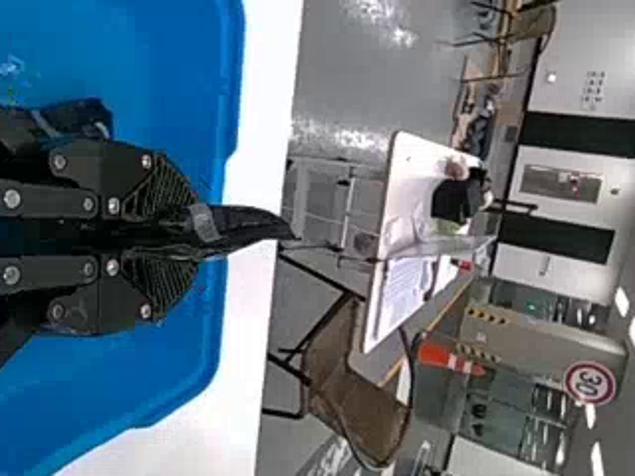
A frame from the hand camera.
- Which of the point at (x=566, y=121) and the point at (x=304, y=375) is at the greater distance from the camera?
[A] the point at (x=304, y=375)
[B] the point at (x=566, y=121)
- [B]
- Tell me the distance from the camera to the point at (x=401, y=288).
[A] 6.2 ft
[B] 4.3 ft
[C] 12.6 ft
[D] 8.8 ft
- [B]
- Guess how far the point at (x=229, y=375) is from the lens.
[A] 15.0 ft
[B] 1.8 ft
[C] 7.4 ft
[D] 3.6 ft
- [B]
